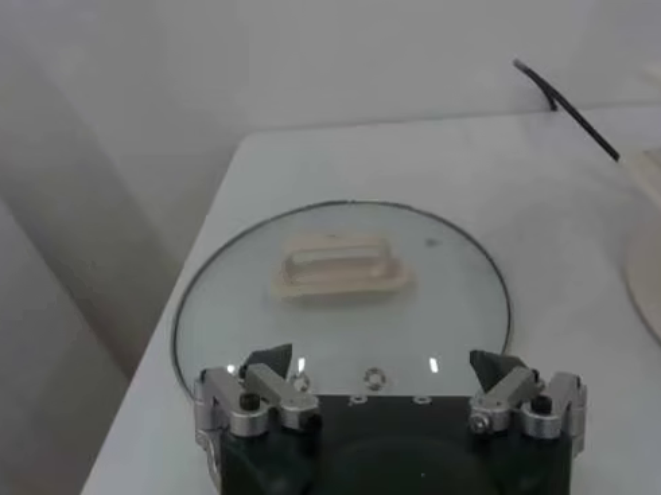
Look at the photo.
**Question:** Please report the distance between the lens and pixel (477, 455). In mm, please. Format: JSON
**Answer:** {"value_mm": 135}

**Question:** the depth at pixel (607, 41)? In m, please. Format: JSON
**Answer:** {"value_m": 0.546}

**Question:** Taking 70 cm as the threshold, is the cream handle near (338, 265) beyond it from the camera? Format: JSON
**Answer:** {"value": false}

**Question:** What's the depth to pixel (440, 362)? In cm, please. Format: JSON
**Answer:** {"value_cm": 31.0}

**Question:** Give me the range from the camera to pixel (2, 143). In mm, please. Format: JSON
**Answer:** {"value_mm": 658}

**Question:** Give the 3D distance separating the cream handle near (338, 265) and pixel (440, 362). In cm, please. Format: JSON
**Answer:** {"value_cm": 10.2}

